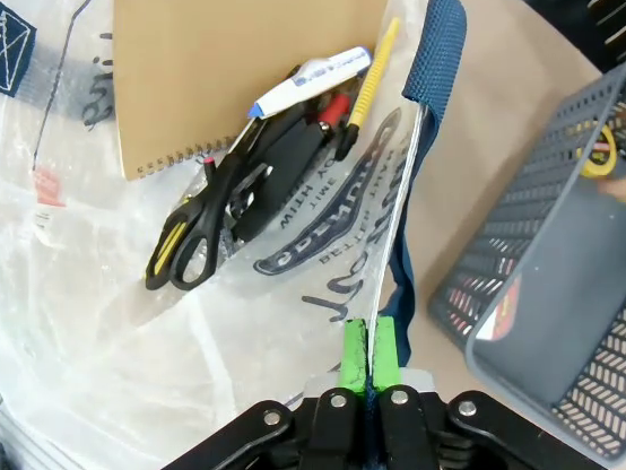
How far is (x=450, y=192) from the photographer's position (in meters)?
0.369

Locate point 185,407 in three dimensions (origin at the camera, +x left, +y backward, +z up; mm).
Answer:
(124, -363, -167)

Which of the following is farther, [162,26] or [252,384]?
[252,384]

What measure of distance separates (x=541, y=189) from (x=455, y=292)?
11.2 centimetres

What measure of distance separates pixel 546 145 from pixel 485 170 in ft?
0.216

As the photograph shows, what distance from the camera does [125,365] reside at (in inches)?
14.16

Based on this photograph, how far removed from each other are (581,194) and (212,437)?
43.5 centimetres

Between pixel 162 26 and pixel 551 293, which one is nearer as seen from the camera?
pixel 162 26

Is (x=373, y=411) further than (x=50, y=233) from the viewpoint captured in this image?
No

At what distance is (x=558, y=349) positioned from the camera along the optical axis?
383 millimetres

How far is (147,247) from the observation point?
14.04 inches

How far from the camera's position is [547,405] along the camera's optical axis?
0.383m

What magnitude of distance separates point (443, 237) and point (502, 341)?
0.420 ft

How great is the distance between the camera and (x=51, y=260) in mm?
354

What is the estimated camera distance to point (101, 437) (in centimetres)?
36.0

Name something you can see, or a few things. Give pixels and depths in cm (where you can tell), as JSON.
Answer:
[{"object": "basket", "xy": [553, 298], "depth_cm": 37.9}, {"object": "navy strap", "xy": [431, 50]}]

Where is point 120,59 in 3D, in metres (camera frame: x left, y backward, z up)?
(0.109, -0.199, 0.098)

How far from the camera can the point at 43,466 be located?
1.657ft
